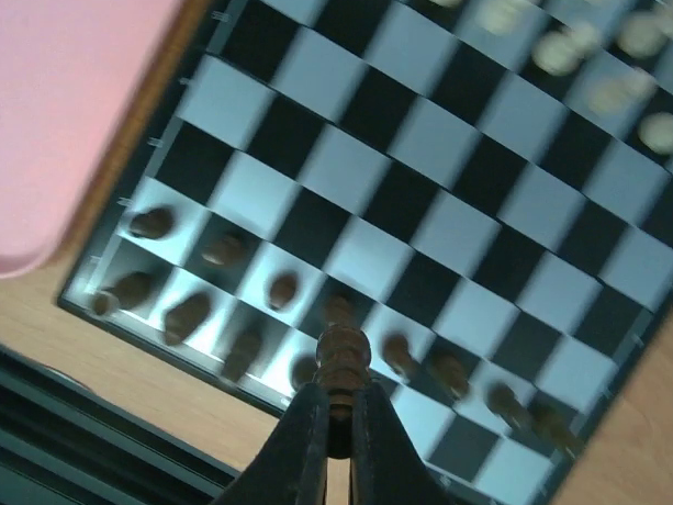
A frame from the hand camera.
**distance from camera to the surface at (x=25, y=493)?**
236 mm.

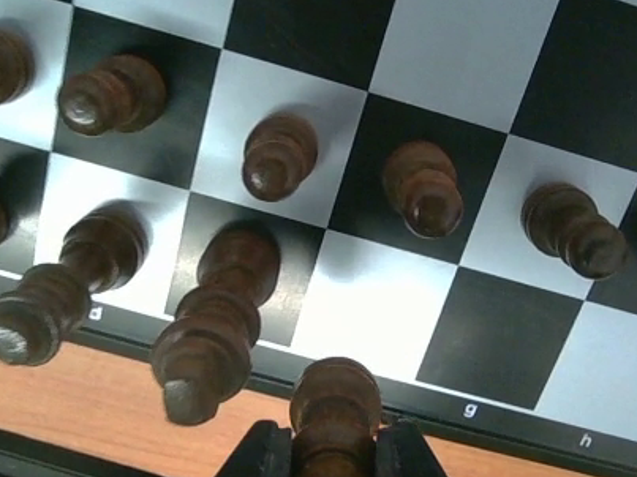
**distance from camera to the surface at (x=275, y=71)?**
130 mm.

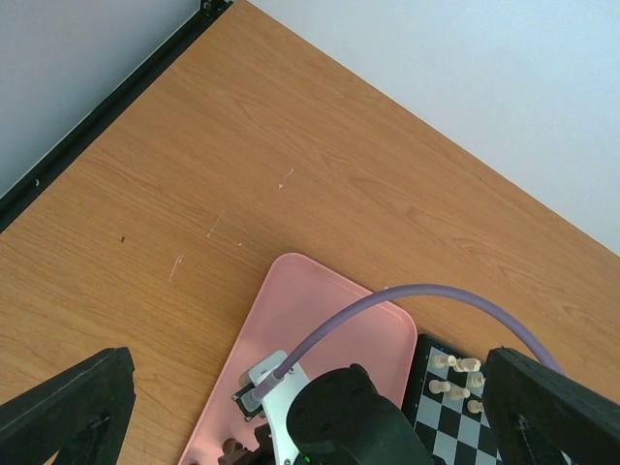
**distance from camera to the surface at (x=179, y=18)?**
611 mm.

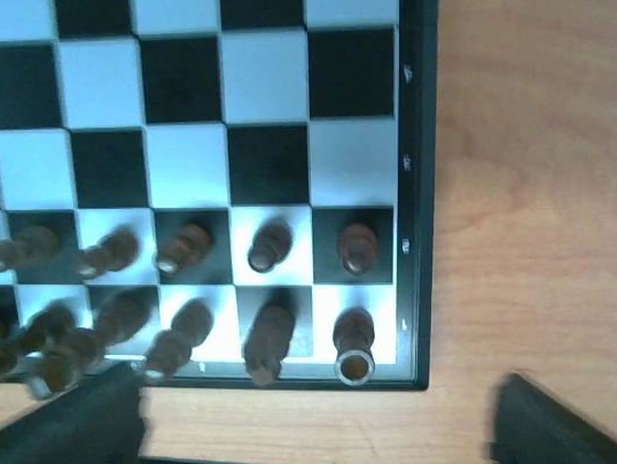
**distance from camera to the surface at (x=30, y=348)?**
171 mm.

